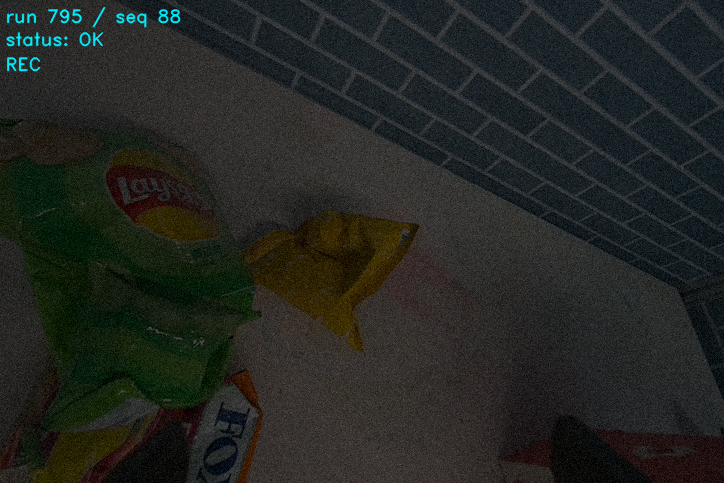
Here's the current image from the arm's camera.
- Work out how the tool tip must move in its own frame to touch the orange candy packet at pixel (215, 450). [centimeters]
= left by 9.1, down by 12.9, forward by 8.3
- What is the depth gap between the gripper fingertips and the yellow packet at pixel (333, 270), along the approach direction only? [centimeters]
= 19.9
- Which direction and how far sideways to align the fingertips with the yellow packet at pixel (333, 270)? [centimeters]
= left by 2.6
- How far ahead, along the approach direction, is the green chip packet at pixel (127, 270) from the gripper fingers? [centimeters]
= 11.6
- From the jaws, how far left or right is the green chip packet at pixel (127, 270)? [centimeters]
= left by 13.4
